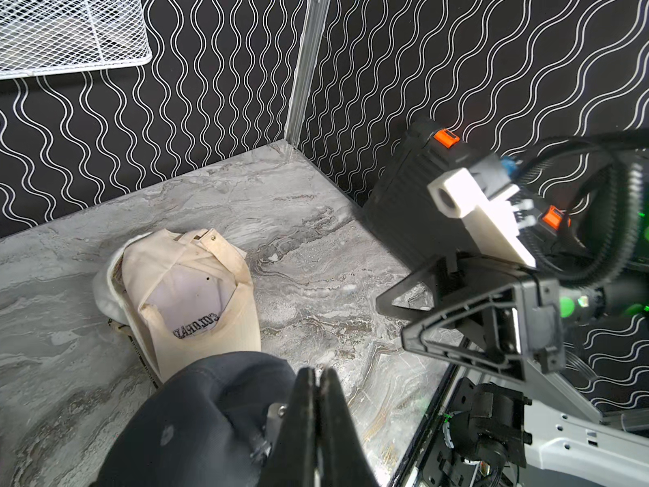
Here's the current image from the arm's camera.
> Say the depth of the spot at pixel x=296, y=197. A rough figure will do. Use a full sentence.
The estimated depth of the spot at pixel x=296, y=197 from the camera is 72 cm.
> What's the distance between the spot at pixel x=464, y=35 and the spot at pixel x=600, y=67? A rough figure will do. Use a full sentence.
Going straight from the spot at pixel x=464, y=35 to the spot at pixel x=600, y=67 covers 20 cm.
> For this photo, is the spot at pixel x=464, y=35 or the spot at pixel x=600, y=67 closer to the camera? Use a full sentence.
In this photo, of the spot at pixel x=464, y=35 and the spot at pixel x=600, y=67, the one closer to the camera is the spot at pixel x=600, y=67.
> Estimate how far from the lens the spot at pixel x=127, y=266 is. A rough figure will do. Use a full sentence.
The spot at pixel x=127, y=266 sits 40 cm from the camera.
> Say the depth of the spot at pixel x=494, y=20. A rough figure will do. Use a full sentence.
The spot at pixel x=494, y=20 appears at a camera distance of 43 cm.
